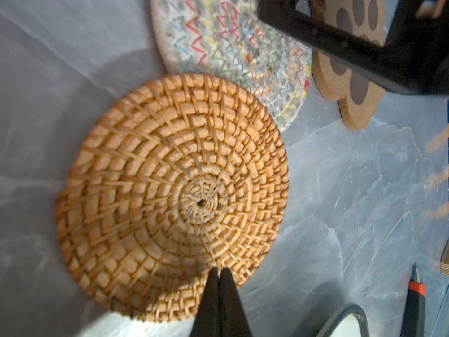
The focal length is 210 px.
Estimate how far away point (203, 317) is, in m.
0.066
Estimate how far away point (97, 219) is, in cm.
7.6
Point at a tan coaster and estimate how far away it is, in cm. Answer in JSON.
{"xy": [171, 202], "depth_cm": 8.9}
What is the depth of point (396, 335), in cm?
28.7
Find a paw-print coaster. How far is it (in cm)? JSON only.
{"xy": [348, 6], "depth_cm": 15.9}
